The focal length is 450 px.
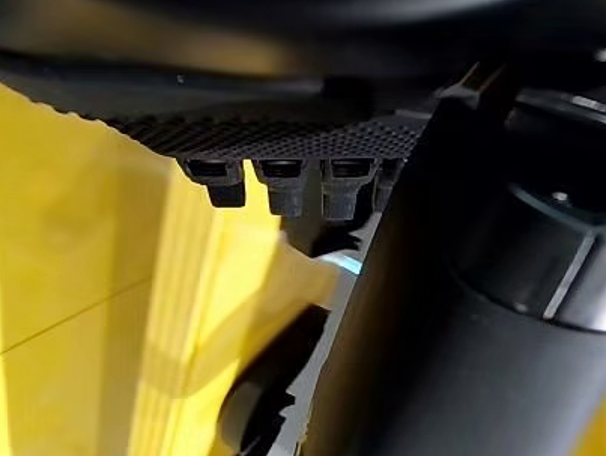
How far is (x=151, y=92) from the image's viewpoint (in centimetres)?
6.5

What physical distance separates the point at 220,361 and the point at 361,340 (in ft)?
1.419

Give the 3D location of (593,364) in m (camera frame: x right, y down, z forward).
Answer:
(0.036, 0.017, 0.055)

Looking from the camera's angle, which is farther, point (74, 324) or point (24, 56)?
point (74, 324)

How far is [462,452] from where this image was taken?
0.064 m

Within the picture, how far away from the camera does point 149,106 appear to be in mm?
70

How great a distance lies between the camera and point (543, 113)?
0.052m

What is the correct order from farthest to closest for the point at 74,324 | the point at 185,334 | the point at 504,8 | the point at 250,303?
the point at 74,324 > the point at 250,303 > the point at 185,334 > the point at 504,8

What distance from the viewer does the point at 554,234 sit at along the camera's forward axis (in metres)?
0.049

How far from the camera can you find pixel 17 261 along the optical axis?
0.665 m

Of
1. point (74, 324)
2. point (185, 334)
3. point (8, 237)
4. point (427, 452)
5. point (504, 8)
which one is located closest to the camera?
point (504, 8)

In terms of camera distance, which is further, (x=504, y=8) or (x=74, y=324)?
(x=74, y=324)

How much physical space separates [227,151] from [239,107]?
0.027 meters

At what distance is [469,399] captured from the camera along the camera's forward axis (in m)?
0.060

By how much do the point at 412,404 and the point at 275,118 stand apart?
48 millimetres

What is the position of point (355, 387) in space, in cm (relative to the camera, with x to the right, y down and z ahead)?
(0.8, 2.6, 7.2)

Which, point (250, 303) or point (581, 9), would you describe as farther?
point (250, 303)

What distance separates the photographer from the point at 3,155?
1.906ft

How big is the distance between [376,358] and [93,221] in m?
0.773

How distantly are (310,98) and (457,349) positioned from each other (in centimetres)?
3.9

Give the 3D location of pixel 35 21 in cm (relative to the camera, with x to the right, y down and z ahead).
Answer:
(-3.1, -2.4, 5.5)

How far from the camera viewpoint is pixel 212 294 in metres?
0.387

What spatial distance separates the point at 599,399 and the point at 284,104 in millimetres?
60
